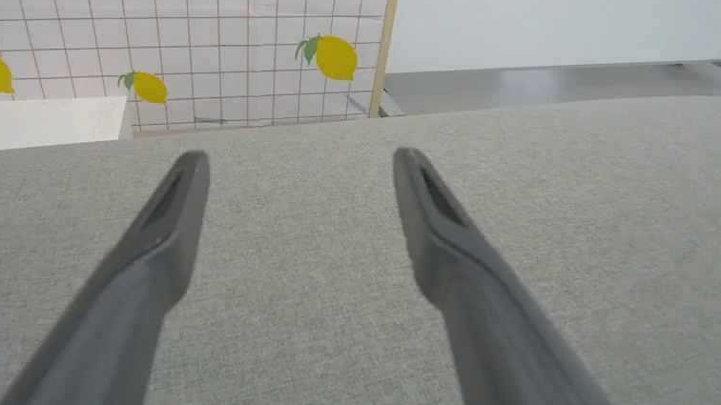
distance from camera to the surface at 607,240 (cm) = 28.0
viewer distance to the surface at 514,110 (cm) = 43.1
straight-line distance the surface at 106,163 to the surface at 683,123 (cm) = 47.1
range to the surface at 156,273 (cm) = 7.8
